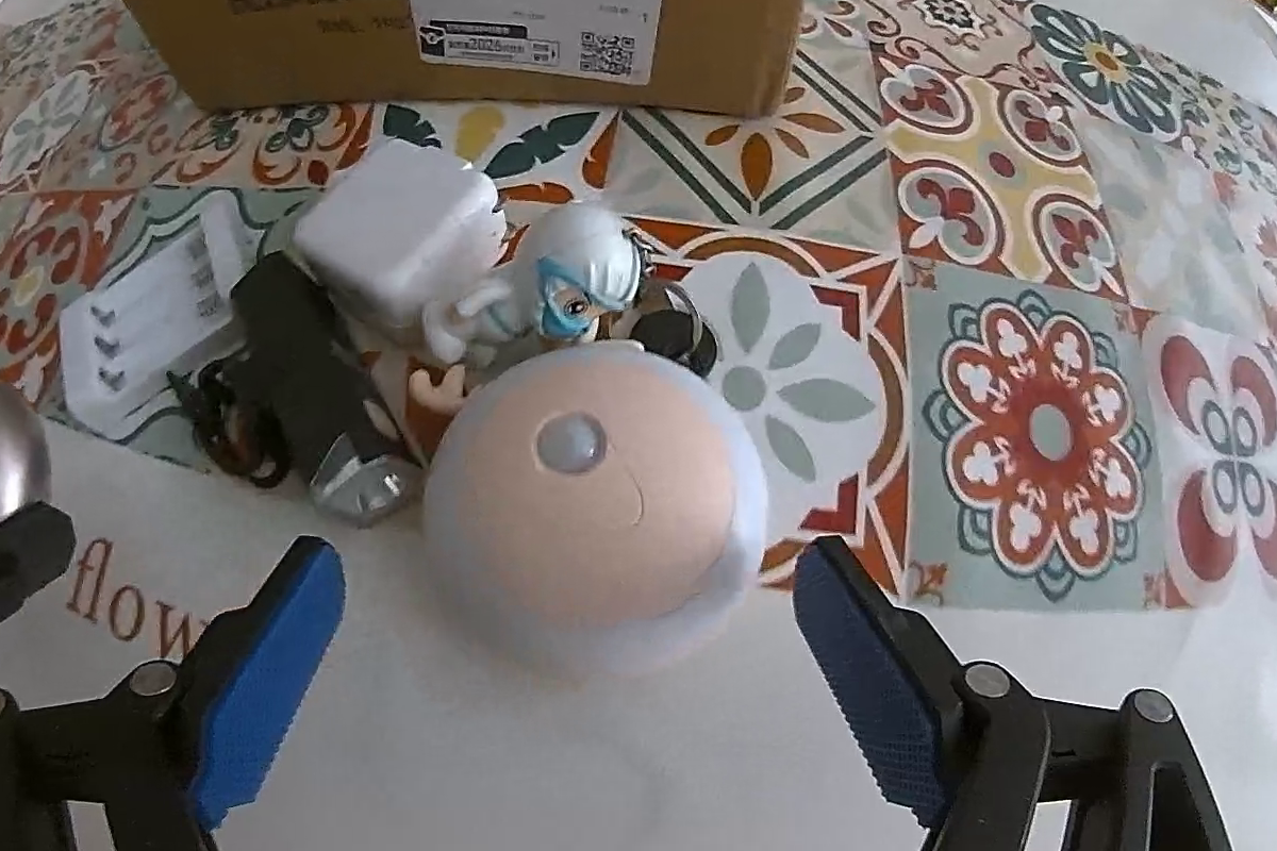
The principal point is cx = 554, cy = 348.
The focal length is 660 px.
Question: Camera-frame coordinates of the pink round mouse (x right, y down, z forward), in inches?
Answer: [0.2, 0.9, 4.7]

